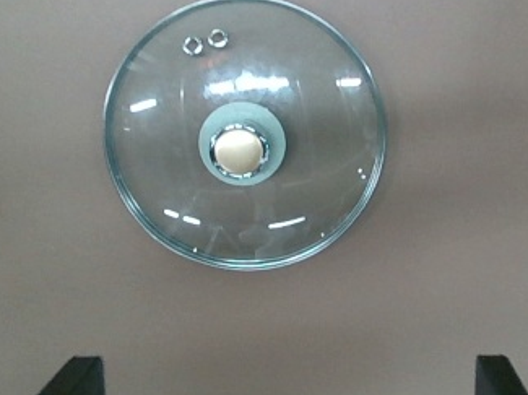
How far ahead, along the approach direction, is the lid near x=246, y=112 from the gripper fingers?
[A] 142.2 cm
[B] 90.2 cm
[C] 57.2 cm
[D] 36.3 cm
D
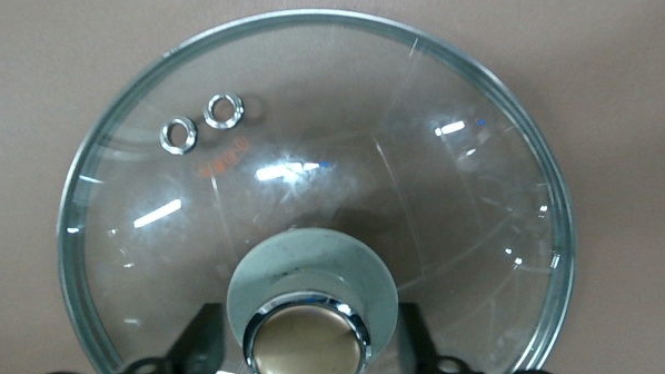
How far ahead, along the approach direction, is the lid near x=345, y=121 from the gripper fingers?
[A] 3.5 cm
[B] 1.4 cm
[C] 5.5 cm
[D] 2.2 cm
A
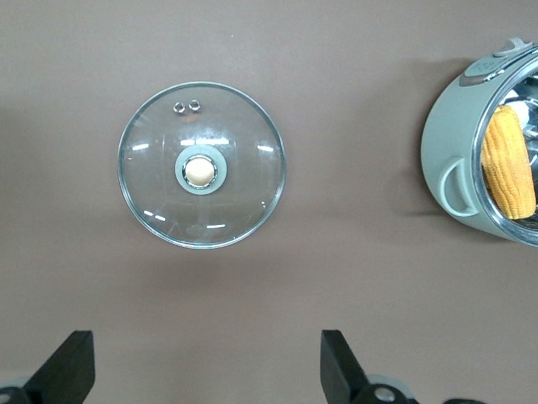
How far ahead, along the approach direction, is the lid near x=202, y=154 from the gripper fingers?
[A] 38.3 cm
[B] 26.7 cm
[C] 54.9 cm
A
